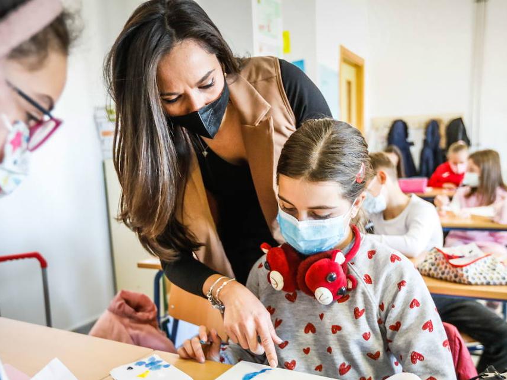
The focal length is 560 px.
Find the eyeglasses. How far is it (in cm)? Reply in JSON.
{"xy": [41, 124], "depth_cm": 57.5}
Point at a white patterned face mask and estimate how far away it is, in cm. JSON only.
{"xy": [4, 169], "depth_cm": 54.9}
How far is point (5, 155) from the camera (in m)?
0.545
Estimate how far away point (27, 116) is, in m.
0.553
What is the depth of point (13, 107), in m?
0.540
